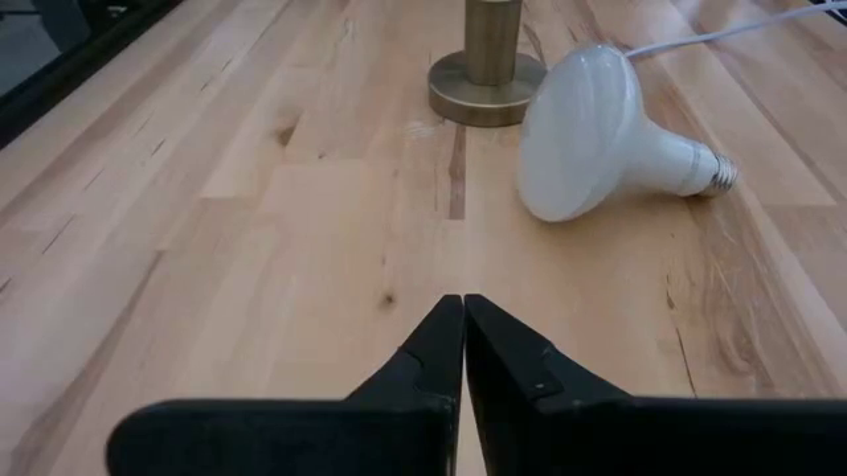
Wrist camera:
the lightbulb at (596, 150) range from camera: 20.2 cm.
the lightbulb at (596, 150) left-right offset: 7.0 cm right.
the lightbulb at (596, 150) up/down from approach axis (gripper frame): 2.8 cm up.
